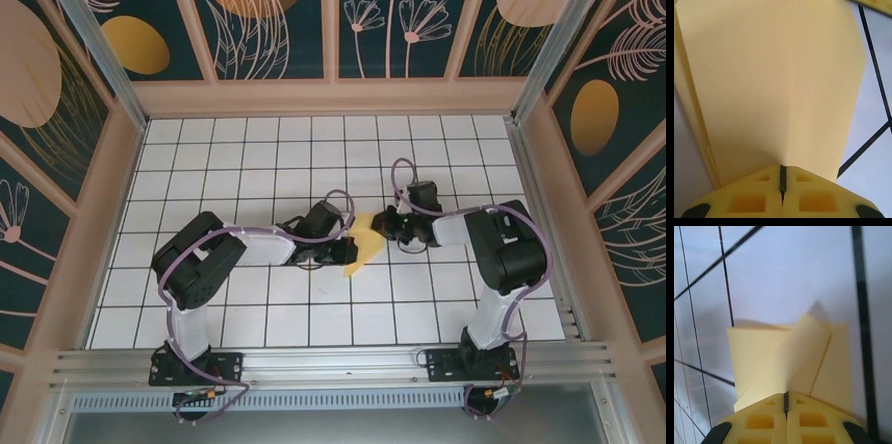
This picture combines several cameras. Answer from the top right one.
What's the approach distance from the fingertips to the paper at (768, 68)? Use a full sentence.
Looking down the gripper's axis, the fingertips are behind the paper at (768, 68) by 0.7 in.
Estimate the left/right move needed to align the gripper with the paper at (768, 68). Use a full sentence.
Seen from the wrist camera, the paper at (768, 68) is offset from the fingertips by 0.2 in to the left.
